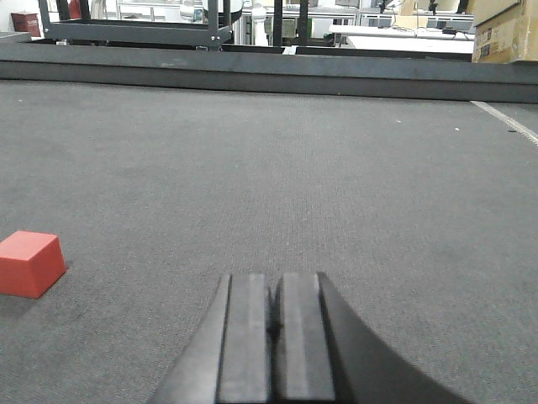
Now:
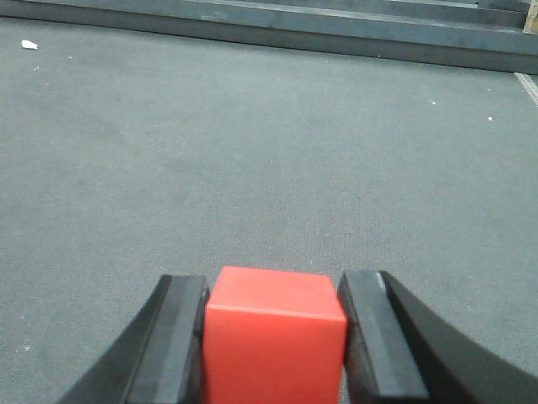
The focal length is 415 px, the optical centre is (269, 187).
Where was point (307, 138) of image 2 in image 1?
[273, 148]
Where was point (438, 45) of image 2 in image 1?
[394, 77]
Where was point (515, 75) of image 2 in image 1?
[472, 102]
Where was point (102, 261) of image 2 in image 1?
hidden
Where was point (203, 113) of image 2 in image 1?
[161, 134]
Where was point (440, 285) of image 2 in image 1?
[442, 256]
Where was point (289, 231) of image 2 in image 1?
[260, 219]
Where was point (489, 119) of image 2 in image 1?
[456, 129]
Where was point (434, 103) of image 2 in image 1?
[399, 121]
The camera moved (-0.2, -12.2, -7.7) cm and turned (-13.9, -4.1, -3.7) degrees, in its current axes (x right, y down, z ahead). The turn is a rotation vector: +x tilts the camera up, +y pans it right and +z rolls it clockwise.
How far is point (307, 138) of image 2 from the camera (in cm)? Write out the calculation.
Match in image 1: (273, 148)
Lens distortion: small
With the camera's turn undone = (273, 148) rotated by (13.9, 4.1, 3.7) degrees = (310, 43)
Parallax in y = 43 − 138 = -95 px
Pixels from centre = 43 − 187 = -144 px
Depth = (focal length × move down − pixels from centre × move ahead) / parallax = (415 × (-12.2) − (-144) × (-7.7)) / (-95) = (-5063 − 1108.8) / (-95) = -6171.8 / (-95) = 65.0 cm
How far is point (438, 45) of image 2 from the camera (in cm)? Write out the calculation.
Match in image 1: (394, 77)
Lens distortion: small
With the camera's turn undone = (394, 77) rotated by (13.9, 4.1, 3.7) degrees = (453, -35)
Parallax in y = -35 − 45 = -80 px
Pixels from centre = -35 − 187 = -222 px
Depth = (focal length × move down − pixels from centre × move ahead) / parallax = (415 × (-12.2) − (-222) × (-7.7)) / (-80) = (-5063 − 1709.4) / (-80) = -6772.4 / (-80) = 84.7 cm
